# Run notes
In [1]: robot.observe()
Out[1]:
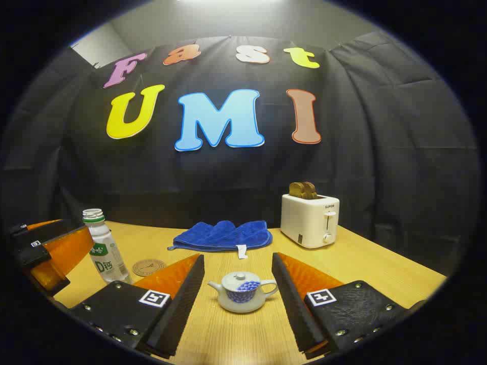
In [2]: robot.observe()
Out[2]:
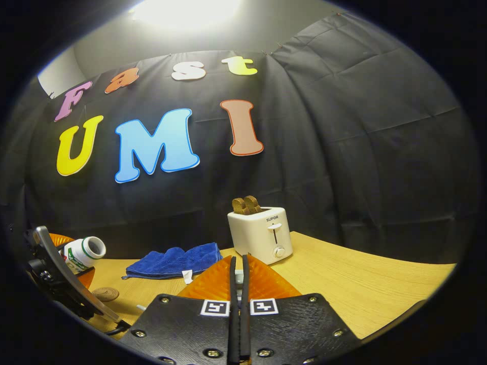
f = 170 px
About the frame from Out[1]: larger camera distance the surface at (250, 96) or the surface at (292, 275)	the surface at (250, 96)
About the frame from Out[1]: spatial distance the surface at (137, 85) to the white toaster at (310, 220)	1051 mm
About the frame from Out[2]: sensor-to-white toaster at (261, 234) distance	327 mm
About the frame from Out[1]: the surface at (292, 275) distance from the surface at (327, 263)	323 mm
